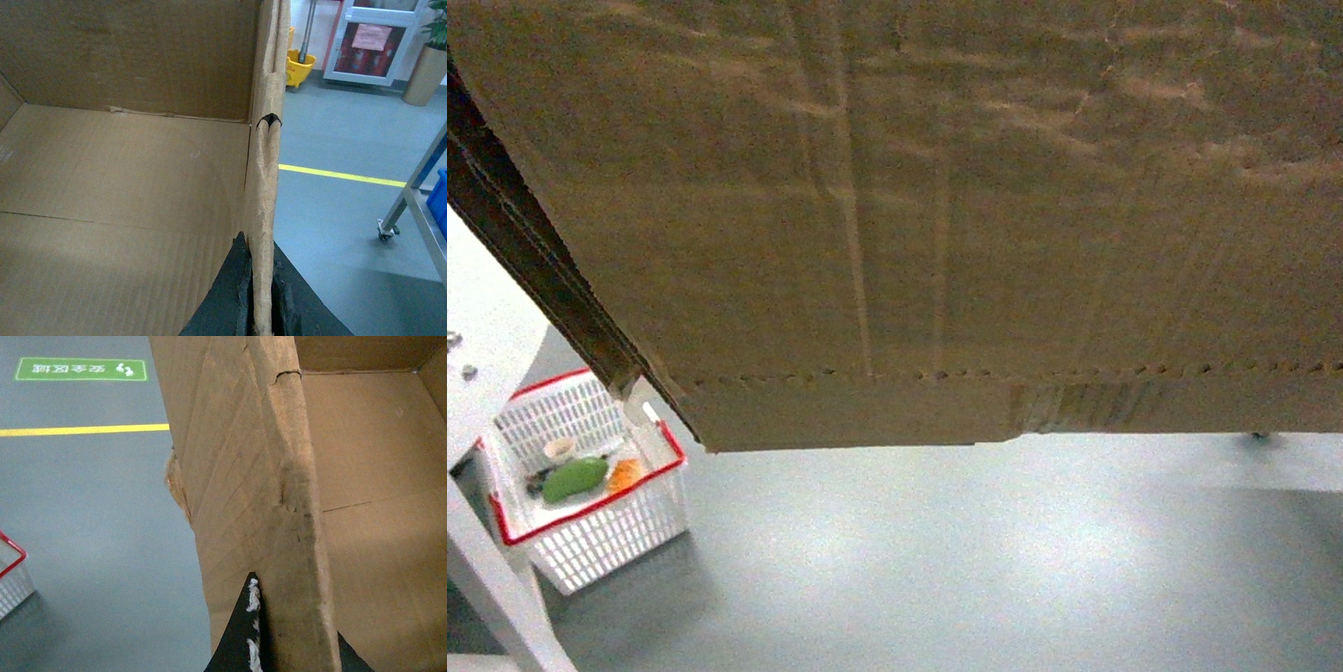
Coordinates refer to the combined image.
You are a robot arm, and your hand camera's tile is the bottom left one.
The camera sees pixel x=245, y=495 at a depth of 9 cm.
Along the camera's viewing axis, pixel x=356, y=350 is 30 cm out.
The estimated depth of pixel x=422, y=533 from the camera is 29 cm.
